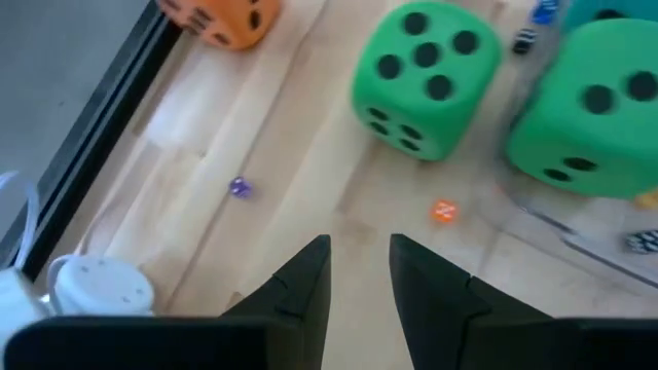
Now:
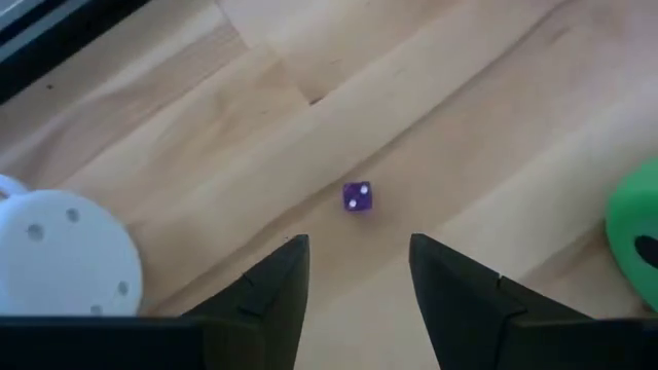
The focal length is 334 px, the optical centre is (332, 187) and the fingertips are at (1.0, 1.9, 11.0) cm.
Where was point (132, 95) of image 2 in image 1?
[119, 201]
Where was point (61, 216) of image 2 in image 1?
[97, 264]
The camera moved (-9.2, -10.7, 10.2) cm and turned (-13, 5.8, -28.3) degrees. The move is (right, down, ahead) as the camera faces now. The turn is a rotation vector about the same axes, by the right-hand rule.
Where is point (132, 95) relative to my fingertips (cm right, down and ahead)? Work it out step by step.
Match in image 1: (119, 201)
Lens distortion: small
Corrected for the turn = (119, 201) rotated by (13, -5.8, 28.3) degrees = (97, -1)
Disparity in y = -1 - 95 = -96 px
Pixels from centre = -1 - 187 = -188 px
Depth = (focal length * move down - pixels from centre * move ahead) / disparity = (334 * (-10.7) - (-188) * 10.2) / (-96) = (-3573.8 - (-1917.6)) / (-96) = -1656.2 / (-96) = 17.3 cm
Right of the camera = (x - centre x) * depth / focal length = (132 - 332) * 17.3 / 334 = -10.4 cm
Down from the camera = (y - centre y) * depth / focal length = (95 - 187) * 17.3 / 334 = -4.8 cm
From the fingertips = (right, down, depth) - fingertips = (-10.4, -4.8, 17.3) - (1.0, 1.9, 11.0) = (-11.4, -6.7, 6.3) cm
Between the fingers? no
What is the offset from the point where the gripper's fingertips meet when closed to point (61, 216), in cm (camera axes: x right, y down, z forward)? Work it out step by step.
Match in image 1: (97, 264)
Lens distortion: small
Corrected for the turn = (97, 264) rotated by (13, -5.8, 28.3) degrees = (49, 53)
Disparity in y = 53 - 216 = -163 px
Pixels from centre = 53 - 187 = -134 px
Depth = (focal length * move down - pixels from centre * move ahead) / disparity = (334 * (-10.7) - (-134) * 10.2) / (-163) = (-3573.8 - (-1366.8)) / (-163) = -2207 / (-163) = 13.5 cm
Right of the camera = (x - centre x) * depth / focal length = (61 - 332) * 13.5 / 334 = -11.0 cm
Down from the camera = (y - centre y) * depth / focal length = (216 - 187) * 13.5 / 334 = 1.2 cm
From the fingertips = (right, down, depth) - fingertips = (-11.0, 1.2, 13.5) - (1.0, 1.9, 11.0) = (-12.0, -0.7, 2.5) cm
Between the fingers? no
